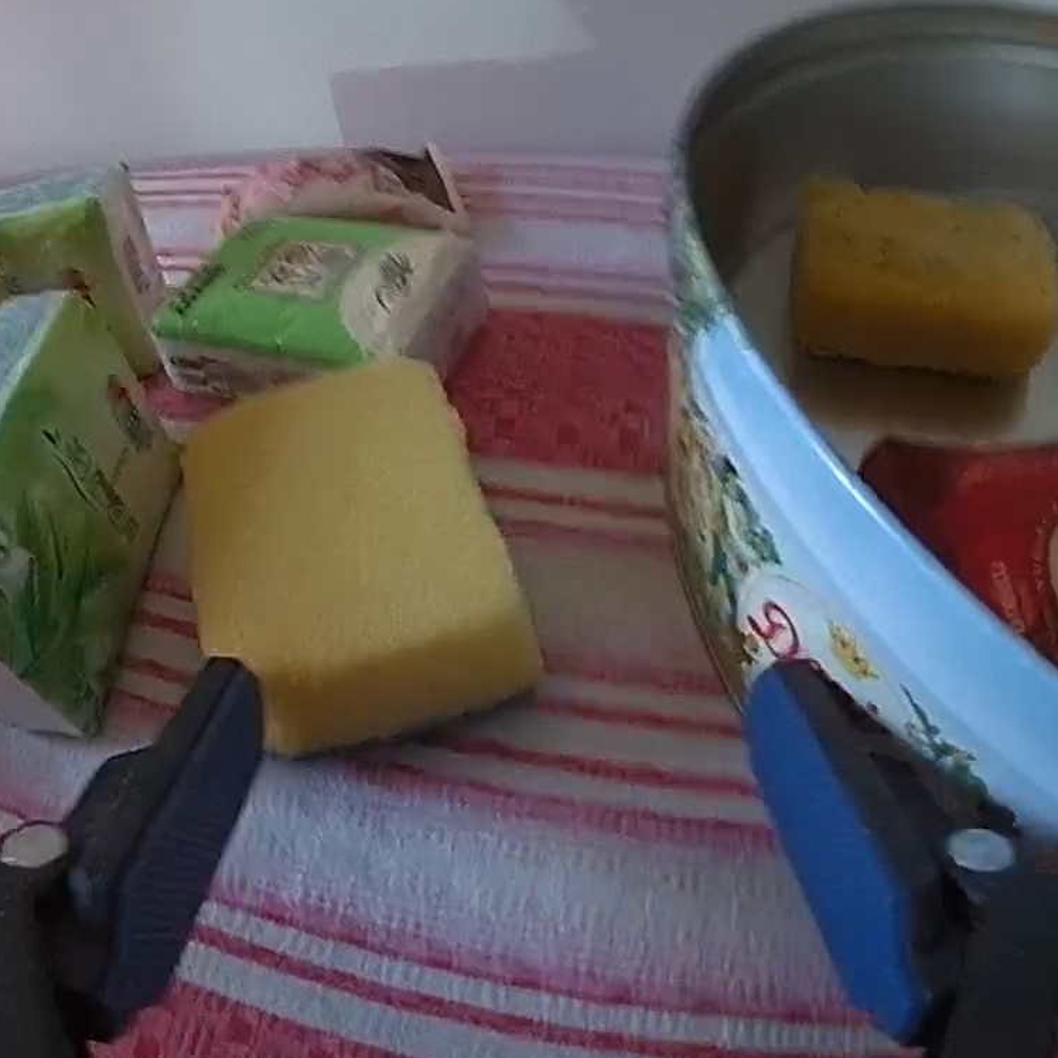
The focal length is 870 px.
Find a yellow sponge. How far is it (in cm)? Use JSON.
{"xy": [354, 572], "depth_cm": 14.3}
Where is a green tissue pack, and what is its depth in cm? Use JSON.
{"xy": [9, 546], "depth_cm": 13.3}
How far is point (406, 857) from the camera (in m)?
0.13
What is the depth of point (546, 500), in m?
0.18
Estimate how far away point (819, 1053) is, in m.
0.10
